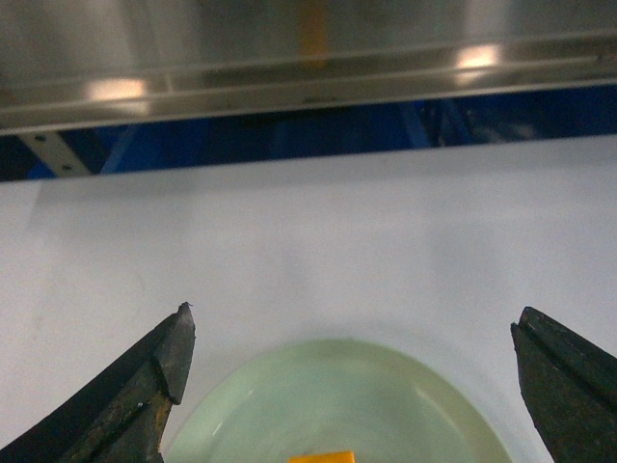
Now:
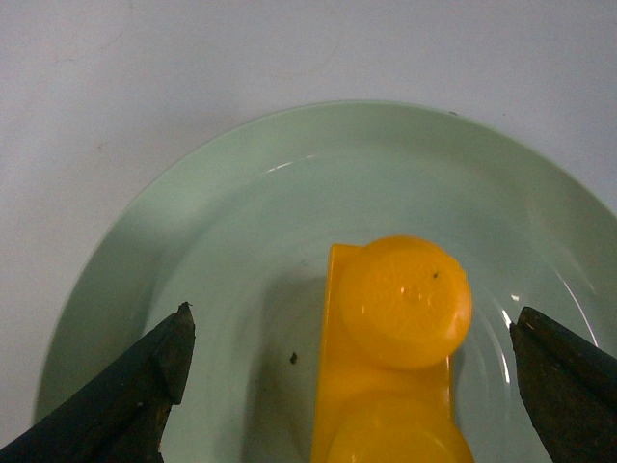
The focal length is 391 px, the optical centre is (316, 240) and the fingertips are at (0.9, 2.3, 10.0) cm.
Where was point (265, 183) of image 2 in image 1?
[250, 402]
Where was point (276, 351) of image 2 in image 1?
out of view
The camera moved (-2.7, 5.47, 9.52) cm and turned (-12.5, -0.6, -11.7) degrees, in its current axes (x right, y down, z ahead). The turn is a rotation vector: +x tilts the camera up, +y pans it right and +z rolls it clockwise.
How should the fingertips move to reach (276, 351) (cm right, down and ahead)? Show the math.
Match in image 1: out of view, so can't triangulate
Depth ≈ 12.2 cm
Right of the camera = (x - centre x) × depth / focal length = (276 - 316) × 12.2 / 391 = -1.2 cm
Down from the camera = (y - centre y) × depth / focal length = (351 - 240) × 12.2 / 391 = 3.5 cm
From the fingertips = (right, down, depth) - fingertips = (-1.2, 3.5, 12.2) - (0.9, 2.3, 10.0) = (-2.1, 1.2, 2.2) cm
Is that point where the fingertips would close? no
